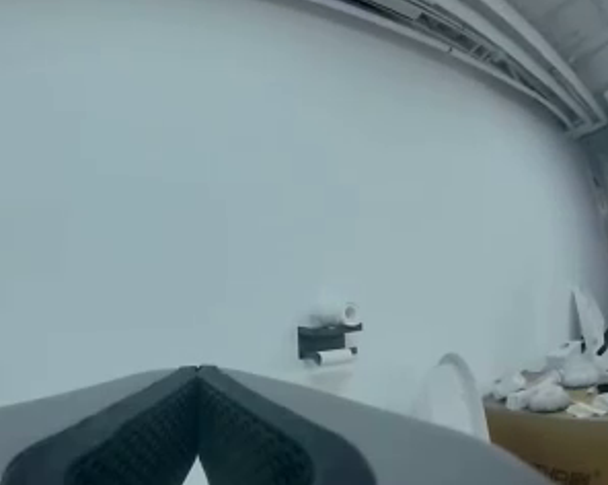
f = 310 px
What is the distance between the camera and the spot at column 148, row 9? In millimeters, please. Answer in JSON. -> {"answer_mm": 876}
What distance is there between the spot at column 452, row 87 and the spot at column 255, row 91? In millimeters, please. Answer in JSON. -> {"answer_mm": 1423}
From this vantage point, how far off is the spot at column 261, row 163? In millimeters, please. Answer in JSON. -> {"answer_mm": 985}
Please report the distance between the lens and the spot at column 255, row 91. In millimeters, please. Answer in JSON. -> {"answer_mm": 1037}
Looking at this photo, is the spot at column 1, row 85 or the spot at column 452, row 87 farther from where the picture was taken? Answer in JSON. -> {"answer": "spot at column 452, row 87"}
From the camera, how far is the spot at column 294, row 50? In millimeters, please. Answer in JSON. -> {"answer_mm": 1193}
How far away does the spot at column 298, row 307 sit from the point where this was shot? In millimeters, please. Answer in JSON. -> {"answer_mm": 957}
